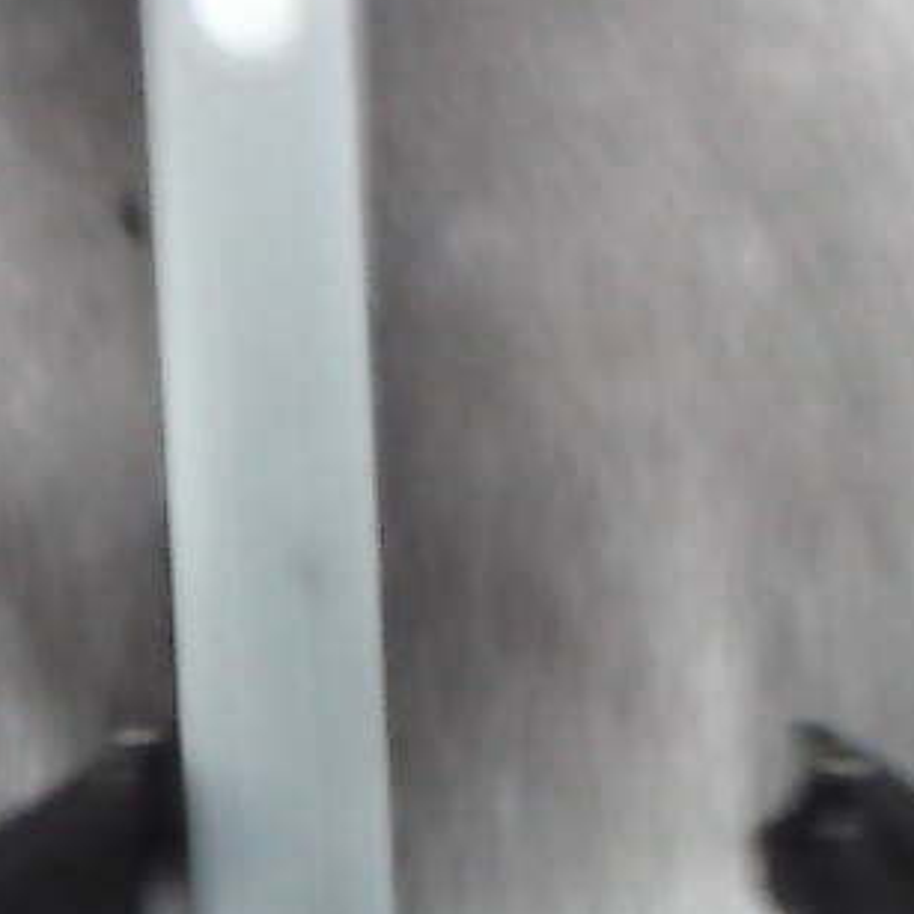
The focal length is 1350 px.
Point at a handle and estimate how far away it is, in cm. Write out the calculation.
Pixel: (269, 531)
Opposite edges: (168, 503), (376, 495)
Size in the image = √((376 - 168)² + (503 - 495)²) = 208 px
Real size ≈ 1.9 cm
Depth = focal length · real size / size in the image = 1350 · 1.9 / 208 = 12.3 cm
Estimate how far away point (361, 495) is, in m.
0.124
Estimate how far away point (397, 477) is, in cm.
14.1
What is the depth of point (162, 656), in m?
0.137
